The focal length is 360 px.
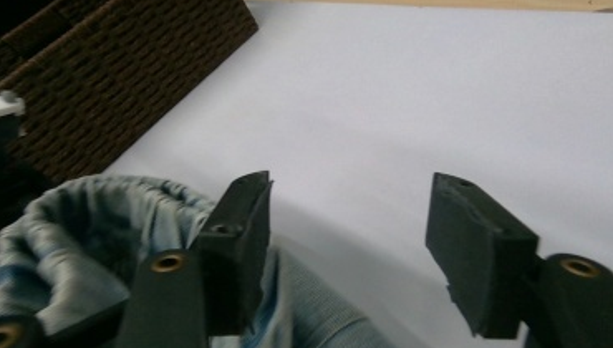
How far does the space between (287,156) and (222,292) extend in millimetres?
223

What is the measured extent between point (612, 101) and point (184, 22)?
1.290 ft

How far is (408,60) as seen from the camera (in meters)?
0.30

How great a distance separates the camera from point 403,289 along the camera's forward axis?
18.9 centimetres

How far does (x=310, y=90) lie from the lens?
13.23 inches

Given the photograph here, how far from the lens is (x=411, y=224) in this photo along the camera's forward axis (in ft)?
0.69

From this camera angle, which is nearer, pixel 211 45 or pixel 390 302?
pixel 390 302

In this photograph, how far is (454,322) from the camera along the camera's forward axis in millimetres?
169

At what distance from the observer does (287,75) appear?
36.9 centimetres

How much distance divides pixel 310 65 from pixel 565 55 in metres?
0.21

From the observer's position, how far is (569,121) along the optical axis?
8.09 inches

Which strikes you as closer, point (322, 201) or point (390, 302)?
point (390, 302)

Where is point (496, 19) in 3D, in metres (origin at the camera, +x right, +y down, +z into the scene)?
(0.154, -0.126, 0.287)

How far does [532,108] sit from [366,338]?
0.17m

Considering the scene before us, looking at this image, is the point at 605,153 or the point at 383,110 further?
the point at 383,110

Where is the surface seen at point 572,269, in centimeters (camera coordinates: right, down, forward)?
(4.8, 1.7, 6.4)

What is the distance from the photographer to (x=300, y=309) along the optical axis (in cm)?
17.5

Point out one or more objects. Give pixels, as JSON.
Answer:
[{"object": "shorts", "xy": [105, 222]}]
